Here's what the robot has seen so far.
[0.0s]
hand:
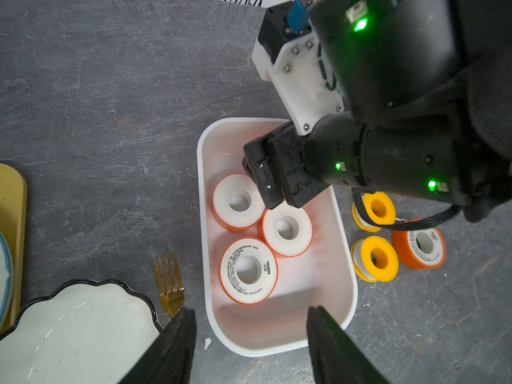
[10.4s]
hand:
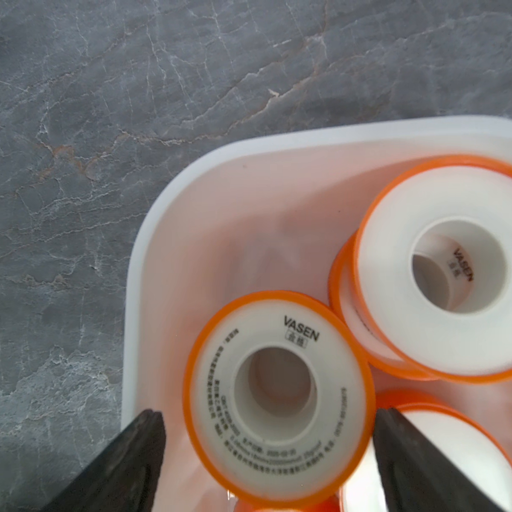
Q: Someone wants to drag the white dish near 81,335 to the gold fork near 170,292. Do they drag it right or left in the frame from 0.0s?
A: right
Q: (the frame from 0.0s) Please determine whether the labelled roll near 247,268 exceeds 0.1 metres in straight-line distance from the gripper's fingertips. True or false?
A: True.
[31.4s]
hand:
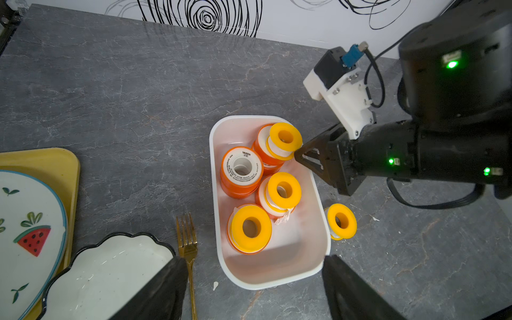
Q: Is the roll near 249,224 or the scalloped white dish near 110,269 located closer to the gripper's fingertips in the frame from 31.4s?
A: roll
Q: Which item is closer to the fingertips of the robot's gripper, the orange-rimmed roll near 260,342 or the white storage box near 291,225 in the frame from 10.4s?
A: orange-rimmed roll
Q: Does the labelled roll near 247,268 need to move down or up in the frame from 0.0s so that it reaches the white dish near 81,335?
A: down
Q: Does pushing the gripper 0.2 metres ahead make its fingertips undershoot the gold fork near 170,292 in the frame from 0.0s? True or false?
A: False.
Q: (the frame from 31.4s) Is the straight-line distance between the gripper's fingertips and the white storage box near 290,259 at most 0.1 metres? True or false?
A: False.
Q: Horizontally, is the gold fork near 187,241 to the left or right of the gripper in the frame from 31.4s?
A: left
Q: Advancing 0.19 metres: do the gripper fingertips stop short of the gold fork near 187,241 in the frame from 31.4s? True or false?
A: False.
